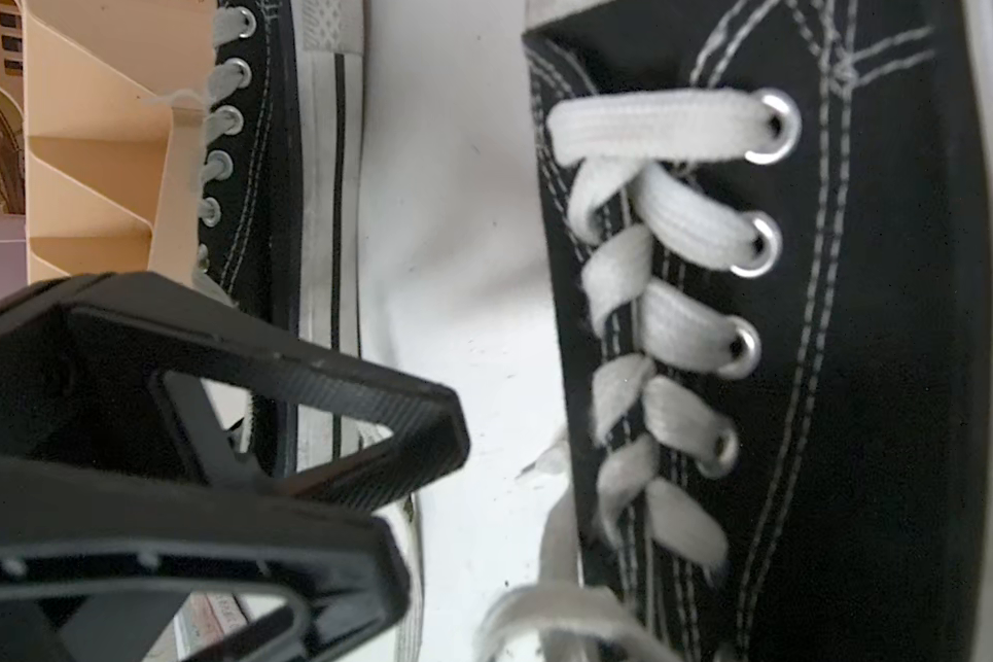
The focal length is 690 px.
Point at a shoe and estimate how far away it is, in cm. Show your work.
Position in the image: (280, 130)
Endpoints: (208, 78), (362, 81)
Size in the image = √((362 - 208)² + (81 - 78)²) = 154 px
Physical size ≈ 5.5 cm
Distance = focal length × physical size / size in the image = 690 × 5.5 / 154 = 24.6 cm
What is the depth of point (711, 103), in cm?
10.0
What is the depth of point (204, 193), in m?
0.257
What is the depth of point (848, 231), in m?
0.094
